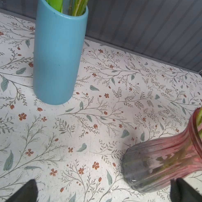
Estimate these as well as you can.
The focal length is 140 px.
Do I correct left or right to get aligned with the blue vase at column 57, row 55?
left
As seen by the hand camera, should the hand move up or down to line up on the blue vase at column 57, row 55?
up
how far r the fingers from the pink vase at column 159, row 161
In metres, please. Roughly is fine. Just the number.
0.18
